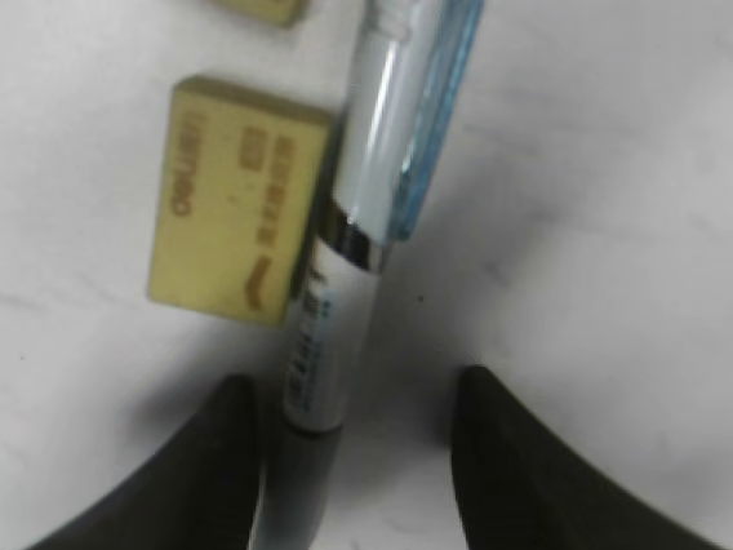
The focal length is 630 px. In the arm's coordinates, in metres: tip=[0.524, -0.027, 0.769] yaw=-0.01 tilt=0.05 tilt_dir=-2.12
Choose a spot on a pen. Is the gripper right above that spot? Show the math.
Pen: pixel (414, 45)
Where the gripper would land: (357, 419)
Offset right in the picture ≈ 0.007 m
Offset up in the picture ≈ 0.068 m
Picture right, in the arm's axes = (cos(yaw), sin(yaw)) = (cos(-0.01), sin(-0.01)) = (1.000, -0.010)
Picture up, in the arm's axes = (-sin(yaw), cos(yaw)) = (0.010, 1.000)
Move = offset right × picture right + offset up × picture up = 0.007 × (1.000, -0.010) + 0.068 × (0.010, 1.000) = (0.008, 0.068) m
Target = tip + move = (0.524, -0.027) + (0.008, 0.068) = (0.532, 0.041) m
Length of the move = √(0.008² + 0.068²) = 0.068 m
Lined up (within 0.02 m)? 0.068 ≥ 0.02, so no
